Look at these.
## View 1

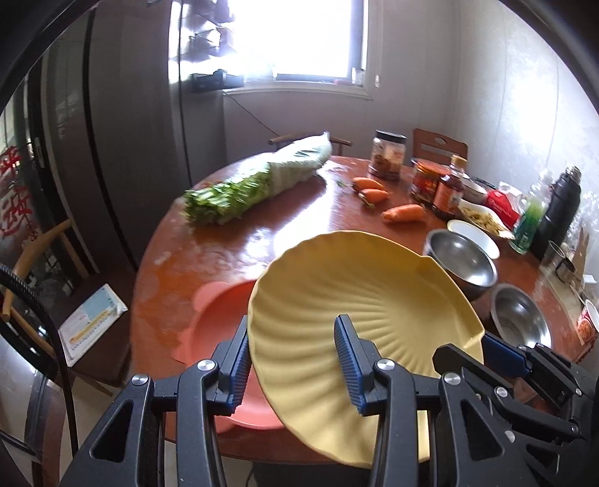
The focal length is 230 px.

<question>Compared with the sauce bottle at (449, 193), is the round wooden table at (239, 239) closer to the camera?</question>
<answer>yes</answer>
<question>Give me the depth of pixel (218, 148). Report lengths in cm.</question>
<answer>116.9</answer>
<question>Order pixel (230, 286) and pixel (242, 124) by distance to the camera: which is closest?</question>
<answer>pixel (230, 286)</answer>
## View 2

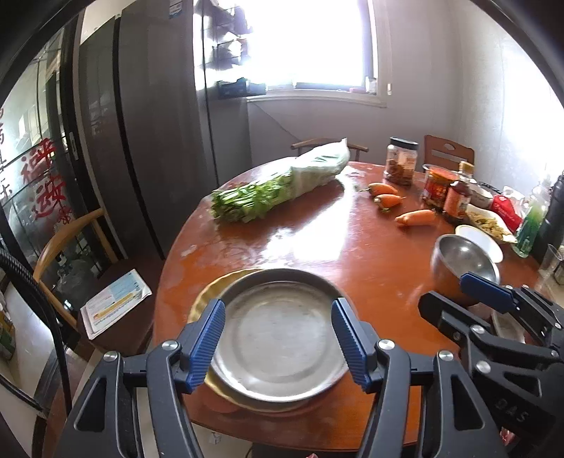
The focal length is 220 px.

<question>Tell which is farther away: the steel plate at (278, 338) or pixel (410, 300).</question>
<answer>pixel (410, 300)</answer>
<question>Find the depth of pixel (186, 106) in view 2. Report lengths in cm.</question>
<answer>69.0</answer>
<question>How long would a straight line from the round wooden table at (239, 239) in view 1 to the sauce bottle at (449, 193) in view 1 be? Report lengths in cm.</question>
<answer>45.1</answer>
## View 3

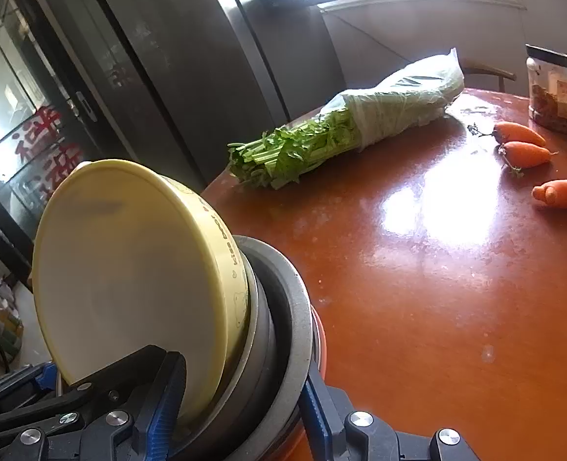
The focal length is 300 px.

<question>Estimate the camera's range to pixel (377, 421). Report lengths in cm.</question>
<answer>7.3</answer>
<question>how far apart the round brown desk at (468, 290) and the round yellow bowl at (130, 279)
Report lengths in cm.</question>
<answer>21.7</answer>
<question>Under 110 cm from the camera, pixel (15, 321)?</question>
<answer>no</answer>
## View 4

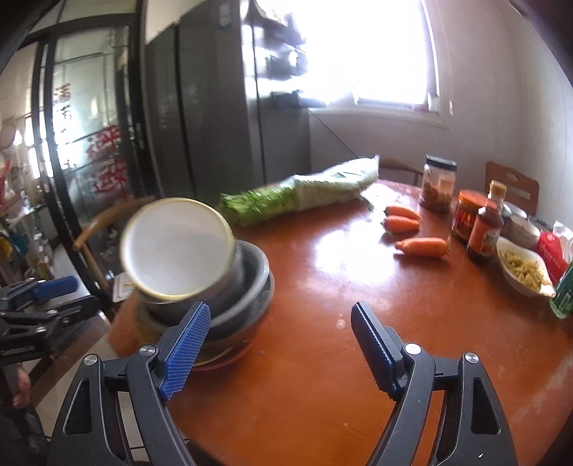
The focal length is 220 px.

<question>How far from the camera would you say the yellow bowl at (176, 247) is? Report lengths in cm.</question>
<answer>20.2</answer>
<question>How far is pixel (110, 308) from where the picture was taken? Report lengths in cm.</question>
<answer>124.5</answer>
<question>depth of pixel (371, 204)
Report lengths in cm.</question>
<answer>53.3</answer>
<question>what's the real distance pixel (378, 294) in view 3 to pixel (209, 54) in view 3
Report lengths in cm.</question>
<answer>90.2</answer>
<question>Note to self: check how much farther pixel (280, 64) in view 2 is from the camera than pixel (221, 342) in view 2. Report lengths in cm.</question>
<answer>88.4</answer>
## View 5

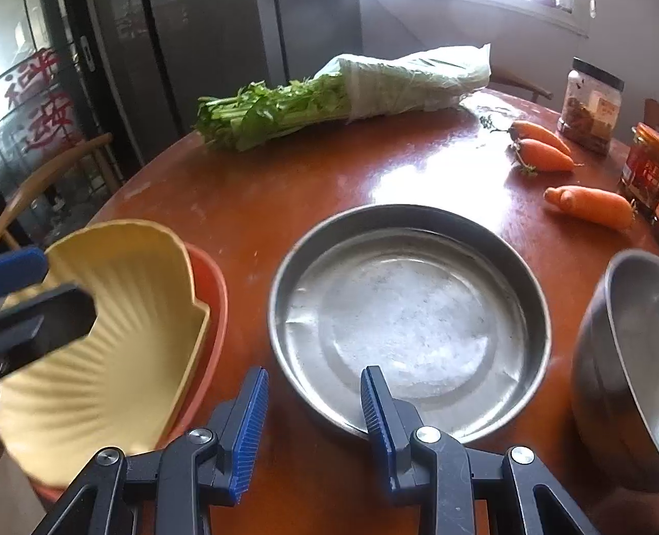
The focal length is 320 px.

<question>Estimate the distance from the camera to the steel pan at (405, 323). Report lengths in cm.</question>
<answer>15.6</answer>
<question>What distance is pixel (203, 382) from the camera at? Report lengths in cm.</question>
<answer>11.1</answer>
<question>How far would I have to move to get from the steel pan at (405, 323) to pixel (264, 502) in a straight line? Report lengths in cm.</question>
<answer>10.8</answer>
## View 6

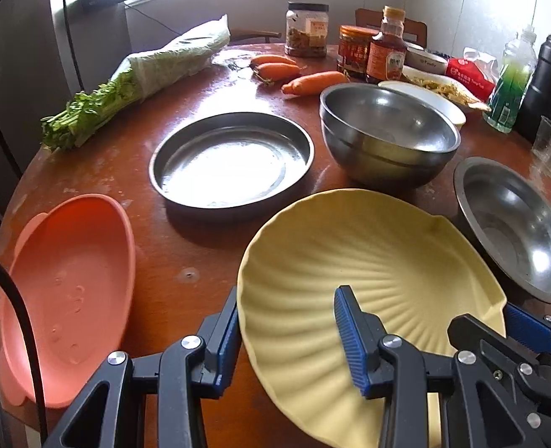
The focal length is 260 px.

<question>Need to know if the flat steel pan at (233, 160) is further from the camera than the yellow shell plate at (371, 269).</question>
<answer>yes</answer>
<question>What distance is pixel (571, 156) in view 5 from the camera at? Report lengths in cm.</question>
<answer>29.1</answer>
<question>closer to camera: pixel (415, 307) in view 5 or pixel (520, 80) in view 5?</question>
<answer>pixel (415, 307) in view 5</answer>
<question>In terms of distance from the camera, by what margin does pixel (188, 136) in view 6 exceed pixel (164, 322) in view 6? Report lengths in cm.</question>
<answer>10.3</answer>
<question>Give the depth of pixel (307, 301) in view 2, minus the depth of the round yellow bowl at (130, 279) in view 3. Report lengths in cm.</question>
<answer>9.0</answer>
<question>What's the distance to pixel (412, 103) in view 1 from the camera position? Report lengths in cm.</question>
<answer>110.7</answer>
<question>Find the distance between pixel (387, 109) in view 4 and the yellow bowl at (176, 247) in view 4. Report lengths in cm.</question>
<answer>141.7</answer>
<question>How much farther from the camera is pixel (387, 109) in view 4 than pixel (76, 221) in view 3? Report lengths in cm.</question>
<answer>94.5</answer>
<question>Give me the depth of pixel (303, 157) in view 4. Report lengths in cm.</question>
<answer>136.2</answer>
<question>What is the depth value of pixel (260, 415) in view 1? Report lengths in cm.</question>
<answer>14.9</answer>
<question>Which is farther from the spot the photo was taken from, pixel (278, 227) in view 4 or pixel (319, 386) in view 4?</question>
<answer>pixel (278, 227) in view 4</answer>
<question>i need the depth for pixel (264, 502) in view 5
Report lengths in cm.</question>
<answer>10.1</answer>
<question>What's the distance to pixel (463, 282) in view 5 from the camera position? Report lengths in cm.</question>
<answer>17.0</answer>
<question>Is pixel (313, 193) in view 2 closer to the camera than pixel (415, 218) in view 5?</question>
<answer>no</answer>
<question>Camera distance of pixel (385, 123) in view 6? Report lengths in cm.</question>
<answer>20.8</answer>
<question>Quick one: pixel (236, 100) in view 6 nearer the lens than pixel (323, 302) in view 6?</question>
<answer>no</answer>
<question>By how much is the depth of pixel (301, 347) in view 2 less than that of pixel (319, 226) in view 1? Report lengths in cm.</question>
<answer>21.6</answer>
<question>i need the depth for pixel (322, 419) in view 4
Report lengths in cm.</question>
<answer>14.9</answer>
